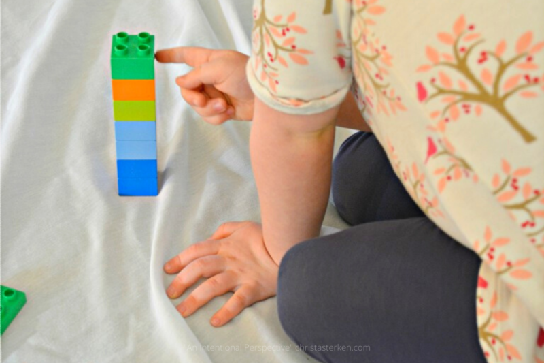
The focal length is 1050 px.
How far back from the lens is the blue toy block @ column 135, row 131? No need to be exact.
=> 821 mm
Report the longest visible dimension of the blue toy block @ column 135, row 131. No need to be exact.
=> 32 mm
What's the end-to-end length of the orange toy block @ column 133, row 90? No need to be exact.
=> 33 mm
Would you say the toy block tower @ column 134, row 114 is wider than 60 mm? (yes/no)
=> no
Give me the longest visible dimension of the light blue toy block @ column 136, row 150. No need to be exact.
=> 32 mm
